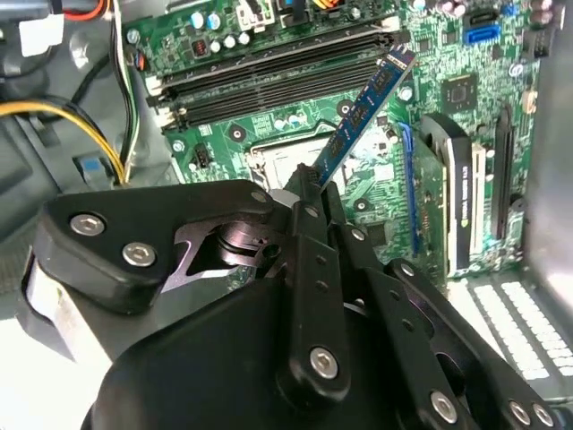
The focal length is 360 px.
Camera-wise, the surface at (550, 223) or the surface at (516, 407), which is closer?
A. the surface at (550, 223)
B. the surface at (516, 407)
B
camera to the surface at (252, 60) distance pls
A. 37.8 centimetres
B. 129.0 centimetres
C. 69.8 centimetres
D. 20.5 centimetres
D
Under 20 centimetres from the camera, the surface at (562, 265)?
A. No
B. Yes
A
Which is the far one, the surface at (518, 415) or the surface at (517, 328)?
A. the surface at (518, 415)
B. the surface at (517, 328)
B
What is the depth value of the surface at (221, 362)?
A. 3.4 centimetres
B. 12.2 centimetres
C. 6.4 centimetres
C
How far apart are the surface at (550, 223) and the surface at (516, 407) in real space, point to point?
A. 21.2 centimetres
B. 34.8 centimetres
A
